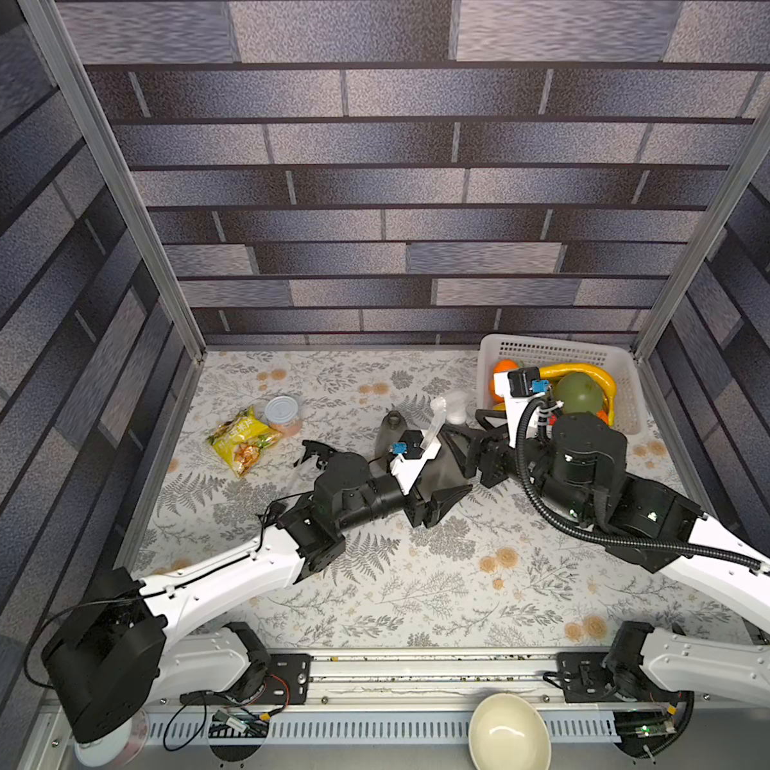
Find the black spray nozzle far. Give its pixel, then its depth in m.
(311, 448), 1.027 m
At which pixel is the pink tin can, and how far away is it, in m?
(281, 412), 1.029 m
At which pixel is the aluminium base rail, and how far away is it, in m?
(534, 675), 0.771 m
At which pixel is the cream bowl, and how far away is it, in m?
(507, 731), 0.704 m
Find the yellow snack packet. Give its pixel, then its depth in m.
(240, 440), 1.007 m
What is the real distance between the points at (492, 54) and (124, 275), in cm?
80.8
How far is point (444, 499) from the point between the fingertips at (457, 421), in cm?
11.0
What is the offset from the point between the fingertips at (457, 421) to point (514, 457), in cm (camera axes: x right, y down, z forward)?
5.6, 3.8, -9.2
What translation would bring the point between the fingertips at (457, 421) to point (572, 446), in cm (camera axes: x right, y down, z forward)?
8.9, 1.3, -18.7
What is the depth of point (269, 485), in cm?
98.6
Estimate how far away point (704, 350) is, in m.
1.030
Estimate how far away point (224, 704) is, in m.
0.729
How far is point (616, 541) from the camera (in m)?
0.465
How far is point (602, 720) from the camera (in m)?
0.726
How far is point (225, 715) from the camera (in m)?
0.722
